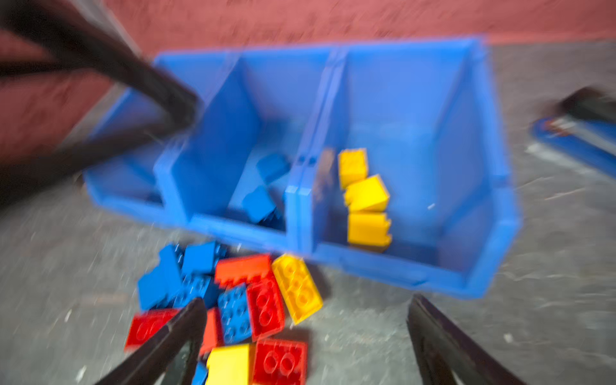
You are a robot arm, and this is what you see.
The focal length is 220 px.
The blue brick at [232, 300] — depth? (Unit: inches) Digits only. 9.5
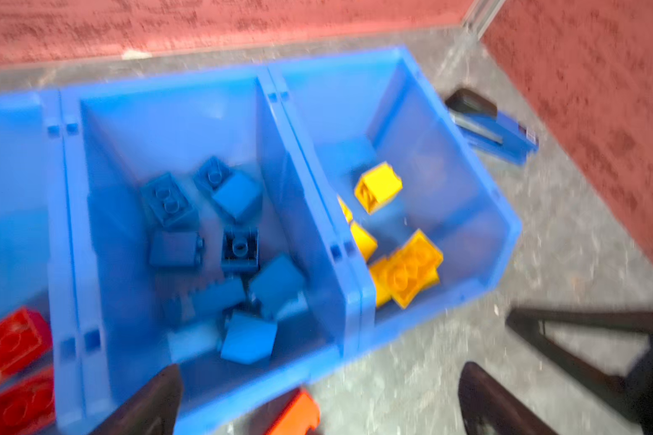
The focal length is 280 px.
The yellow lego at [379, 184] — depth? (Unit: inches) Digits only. 12.4
